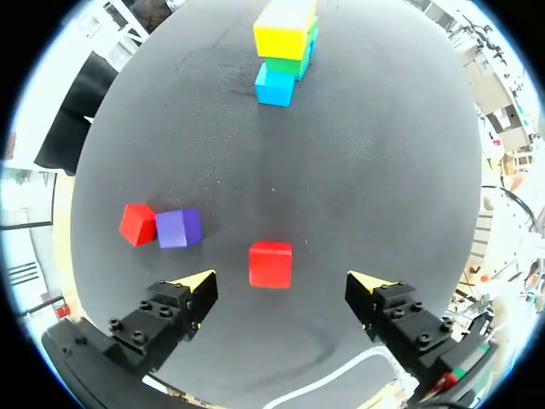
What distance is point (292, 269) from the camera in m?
0.16

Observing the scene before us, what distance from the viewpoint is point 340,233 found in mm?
155

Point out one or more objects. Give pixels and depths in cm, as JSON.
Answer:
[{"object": "purple cube", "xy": [180, 228], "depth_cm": 12.6}]

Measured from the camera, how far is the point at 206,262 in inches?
6.14

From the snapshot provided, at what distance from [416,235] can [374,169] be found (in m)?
0.09

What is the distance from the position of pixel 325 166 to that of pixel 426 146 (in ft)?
0.46

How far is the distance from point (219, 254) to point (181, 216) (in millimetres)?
52

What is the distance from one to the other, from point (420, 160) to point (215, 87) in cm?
24.2

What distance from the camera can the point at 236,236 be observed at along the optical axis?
6.12 inches

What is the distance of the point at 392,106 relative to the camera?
15.2 centimetres

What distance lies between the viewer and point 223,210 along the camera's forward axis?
0.508ft

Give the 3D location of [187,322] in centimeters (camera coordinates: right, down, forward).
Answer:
(-4.2, 5.1, 6.0)

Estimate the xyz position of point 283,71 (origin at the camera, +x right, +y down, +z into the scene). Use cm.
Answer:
(0.3, -11.4, 11.7)

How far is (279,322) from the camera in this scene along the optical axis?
0.16m

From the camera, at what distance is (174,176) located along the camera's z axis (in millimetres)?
154
